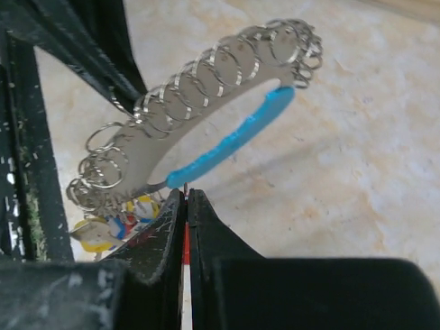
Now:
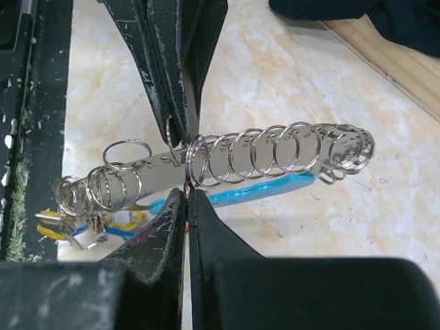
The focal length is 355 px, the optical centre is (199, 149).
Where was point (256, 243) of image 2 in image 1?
[249, 204]
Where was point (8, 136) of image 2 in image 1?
[9, 174]
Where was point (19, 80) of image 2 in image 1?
[6, 124]
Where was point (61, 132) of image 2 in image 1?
[53, 155]
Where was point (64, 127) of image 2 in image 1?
[53, 151]
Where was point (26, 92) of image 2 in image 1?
[17, 131]
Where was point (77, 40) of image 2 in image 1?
[44, 71]
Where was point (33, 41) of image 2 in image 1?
[12, 85]
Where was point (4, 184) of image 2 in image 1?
[16, 215]
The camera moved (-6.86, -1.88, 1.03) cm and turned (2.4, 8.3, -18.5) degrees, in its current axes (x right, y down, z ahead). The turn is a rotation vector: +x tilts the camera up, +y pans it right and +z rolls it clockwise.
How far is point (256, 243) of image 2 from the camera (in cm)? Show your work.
Same point in image 1: (249, 204)
Lens distortion: small
Corrected for the turn = (249, 204) rotated by (-2.4, -8.3, 18.5) degrees = (176, 224)
Disparity in x = 176 - 256 = -80 px
Pixels from centre = 176 - 199 = -23 px
Depth = (focal length × move right - pixels from centre × move ahead) / disparity = (355 × (-6.86) - (-23) × 1.03) / (-80) = (-2435.3 - (-23.69)) / (-80) = -2411.61 / (-80) = 30.1 cm
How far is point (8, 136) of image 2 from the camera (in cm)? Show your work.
Same point in image 1: (9, 174)
Lens distortion: small
Corrected for the turn = (9, 174) rotated by (-2.4, -8.3, 18.5) degrees = (-63, 115)
Disparity in x = -63 - 8 = -71 px
Pixels from centre = -63 - 199 = -262 px
Depth = (focal length × move right - pixels from centre × move ahead) / disparity = (355 × (-6.86) - (-262) × 1.03) / (-71) = (-2435.3 - (-269.86)) / (-71) = -2165.44 / (-71) = 30.5 cm
